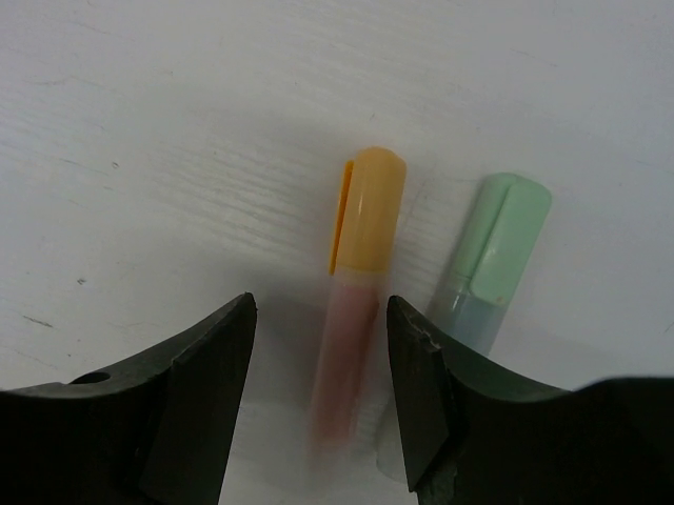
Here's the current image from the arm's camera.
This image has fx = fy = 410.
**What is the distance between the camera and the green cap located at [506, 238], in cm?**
Approximately 14.3 cm.

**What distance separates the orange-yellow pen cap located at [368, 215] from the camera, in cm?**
Estimated at 13.8 cm.

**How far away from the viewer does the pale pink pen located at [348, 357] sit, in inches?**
Close to 5.8 in.

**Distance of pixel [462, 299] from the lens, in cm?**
Estimated at 14.8 cm.

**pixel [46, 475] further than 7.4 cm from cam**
nope

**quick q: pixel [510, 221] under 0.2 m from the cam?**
yep

